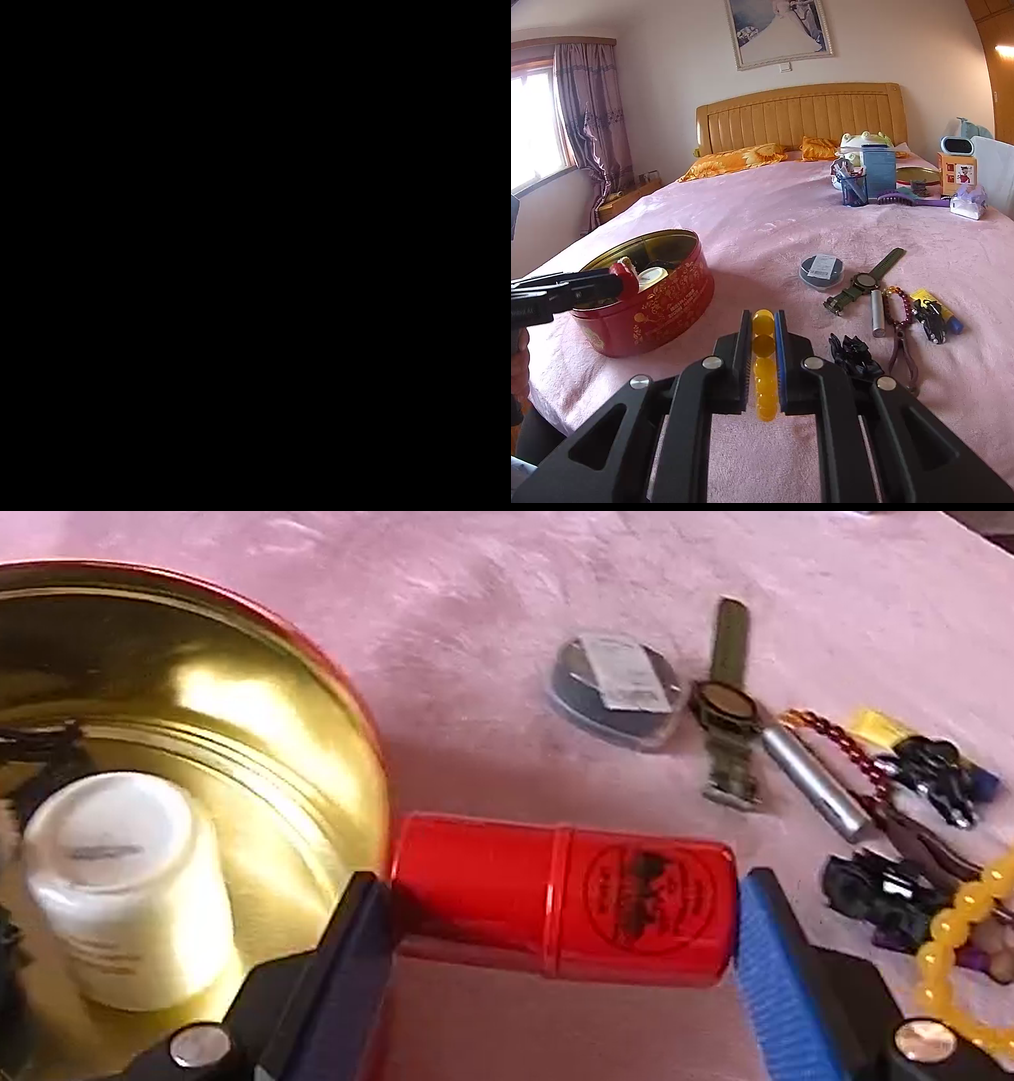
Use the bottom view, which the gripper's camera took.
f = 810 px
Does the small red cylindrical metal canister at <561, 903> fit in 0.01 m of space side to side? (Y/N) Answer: N
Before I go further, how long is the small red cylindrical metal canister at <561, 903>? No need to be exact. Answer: I make the small red cylindrical metal canister at <561, 903> about 5 cm.
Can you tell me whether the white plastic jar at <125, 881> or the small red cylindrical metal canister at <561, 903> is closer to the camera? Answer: It looks like the small red cylindrical metal canister is nearer.
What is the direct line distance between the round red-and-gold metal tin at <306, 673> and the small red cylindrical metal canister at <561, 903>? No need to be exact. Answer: Just about 17 cm.
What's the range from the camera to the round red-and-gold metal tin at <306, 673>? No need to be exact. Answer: It's 26 cm away.
